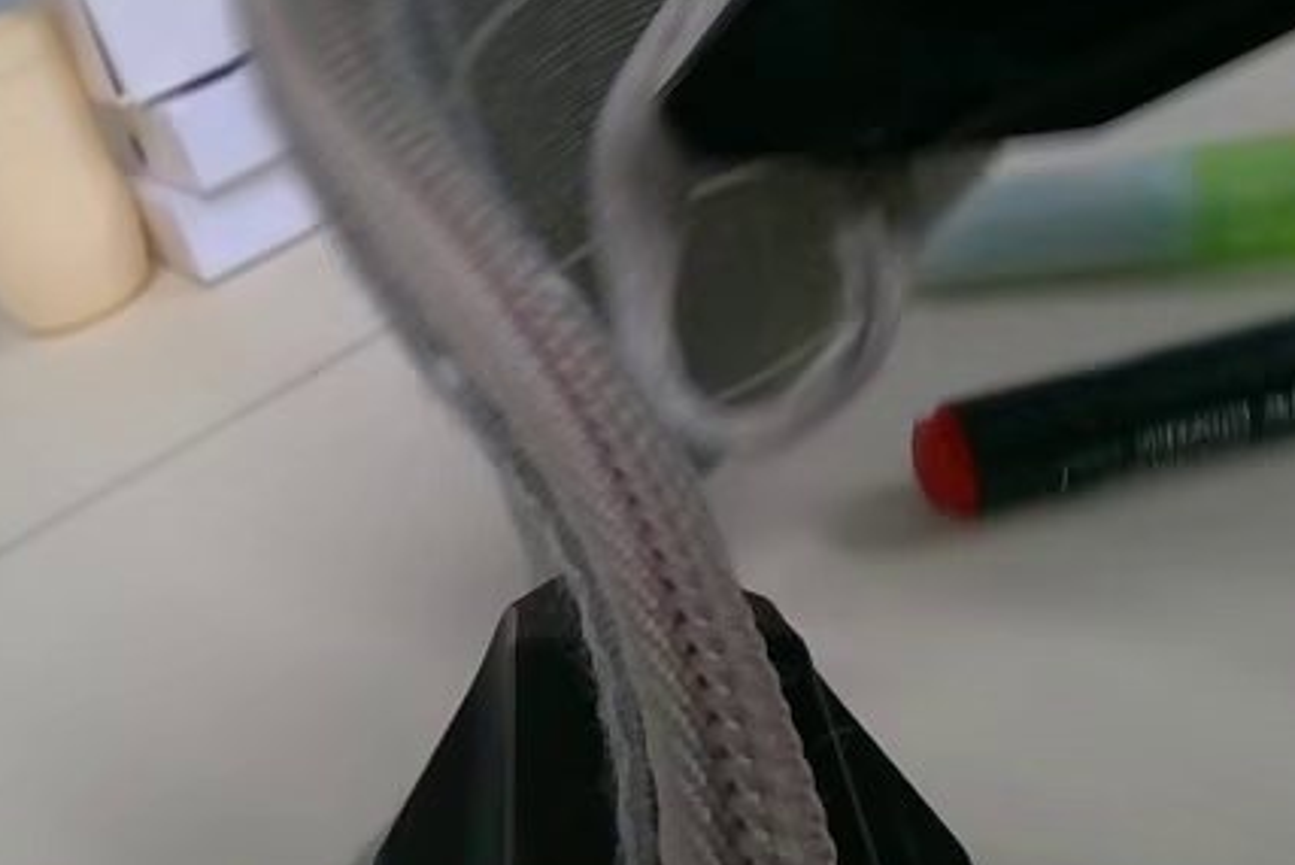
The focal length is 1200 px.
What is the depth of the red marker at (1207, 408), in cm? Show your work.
Physical size ≈ 1.7 cm
Edge pixels: (1191, 343), (1218, 452)
Apparent size = √((1218 - 1191)² + (452 - 343)²) = 112 px
Distance from the camera = focal length · physical size / apparent size = 1200 · 1.7 / 112 = 18.2 cm
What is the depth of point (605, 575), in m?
0.062
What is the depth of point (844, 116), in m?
0.084
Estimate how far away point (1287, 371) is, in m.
0.181
